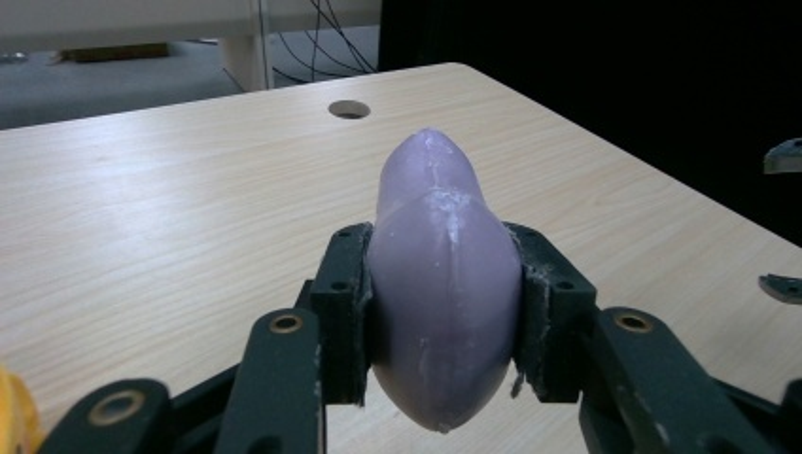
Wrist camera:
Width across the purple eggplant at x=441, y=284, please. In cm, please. That'd be about 3.0cm.
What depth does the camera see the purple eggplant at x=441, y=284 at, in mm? About 73mm.
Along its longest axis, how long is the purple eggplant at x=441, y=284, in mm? That's around 74mm.
